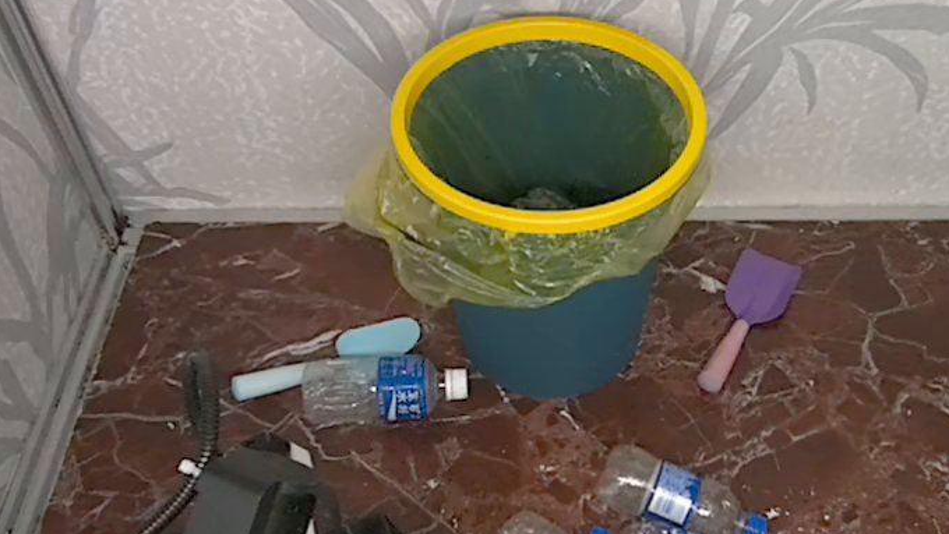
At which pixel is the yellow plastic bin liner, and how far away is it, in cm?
(483, 204), 82.5 cm
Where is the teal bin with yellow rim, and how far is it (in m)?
(510, 123), 1.023 m
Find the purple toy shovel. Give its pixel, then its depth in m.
(759, 289), 1.166 m
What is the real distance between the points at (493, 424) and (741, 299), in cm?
32.0
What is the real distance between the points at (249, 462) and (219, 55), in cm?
66.2
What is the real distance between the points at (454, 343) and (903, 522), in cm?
49.2
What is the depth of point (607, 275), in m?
0.858
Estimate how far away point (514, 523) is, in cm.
91.4
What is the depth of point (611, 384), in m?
1.087
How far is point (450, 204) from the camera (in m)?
0.836
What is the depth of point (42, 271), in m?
1.148
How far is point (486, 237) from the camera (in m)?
0.850
